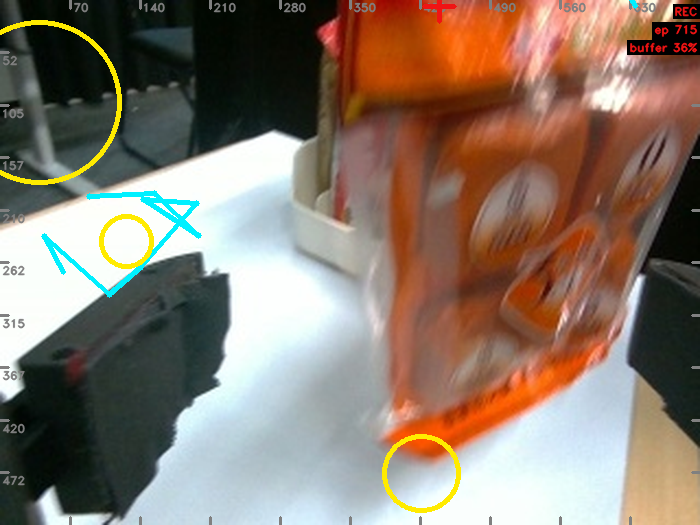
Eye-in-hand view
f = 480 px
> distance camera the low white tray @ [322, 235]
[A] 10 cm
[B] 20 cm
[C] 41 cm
C
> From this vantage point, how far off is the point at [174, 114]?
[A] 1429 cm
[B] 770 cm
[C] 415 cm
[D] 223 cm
D
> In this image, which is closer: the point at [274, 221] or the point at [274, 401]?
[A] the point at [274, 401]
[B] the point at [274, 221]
A
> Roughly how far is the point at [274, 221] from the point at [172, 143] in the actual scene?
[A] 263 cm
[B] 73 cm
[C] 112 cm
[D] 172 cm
D
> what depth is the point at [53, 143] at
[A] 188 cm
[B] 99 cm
A
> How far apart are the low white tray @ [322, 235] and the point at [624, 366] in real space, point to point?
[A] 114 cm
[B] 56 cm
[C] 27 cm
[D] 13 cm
C
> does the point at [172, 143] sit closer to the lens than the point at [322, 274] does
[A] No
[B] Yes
A
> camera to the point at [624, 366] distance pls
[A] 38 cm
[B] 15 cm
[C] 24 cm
A
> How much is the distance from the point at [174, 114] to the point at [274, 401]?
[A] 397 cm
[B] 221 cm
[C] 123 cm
B
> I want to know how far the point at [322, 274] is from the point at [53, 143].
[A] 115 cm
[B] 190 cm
B
